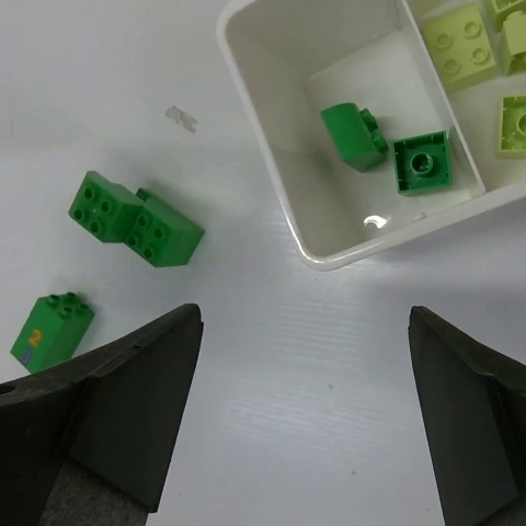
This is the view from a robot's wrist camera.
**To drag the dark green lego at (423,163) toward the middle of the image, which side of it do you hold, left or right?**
left

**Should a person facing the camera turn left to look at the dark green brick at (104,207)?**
no

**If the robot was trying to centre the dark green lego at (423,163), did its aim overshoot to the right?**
no

